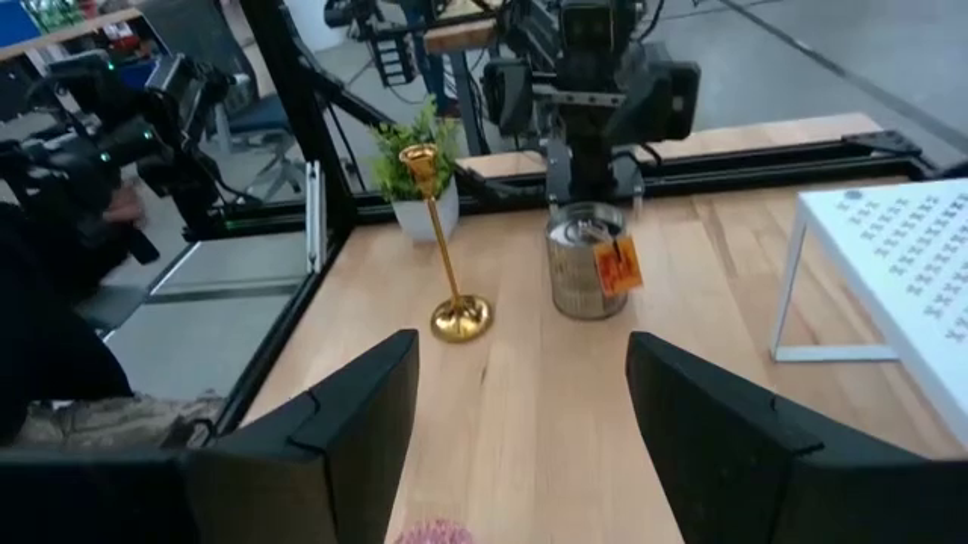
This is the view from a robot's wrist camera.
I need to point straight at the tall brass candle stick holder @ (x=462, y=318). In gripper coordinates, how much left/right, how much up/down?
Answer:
1.3 inches left, 6.6 inches down.
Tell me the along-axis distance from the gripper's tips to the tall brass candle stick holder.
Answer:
14.1 inches.
